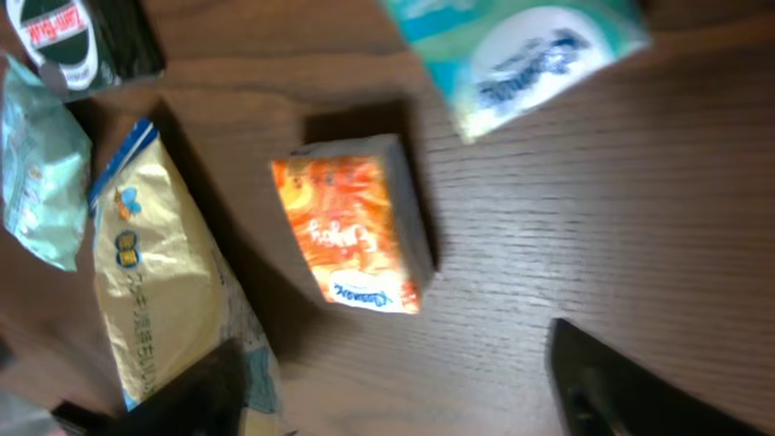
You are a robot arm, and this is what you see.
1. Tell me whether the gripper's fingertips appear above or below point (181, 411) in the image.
Above.
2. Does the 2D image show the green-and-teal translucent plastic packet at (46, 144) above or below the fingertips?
Above.
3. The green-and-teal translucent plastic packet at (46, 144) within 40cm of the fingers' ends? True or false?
True.
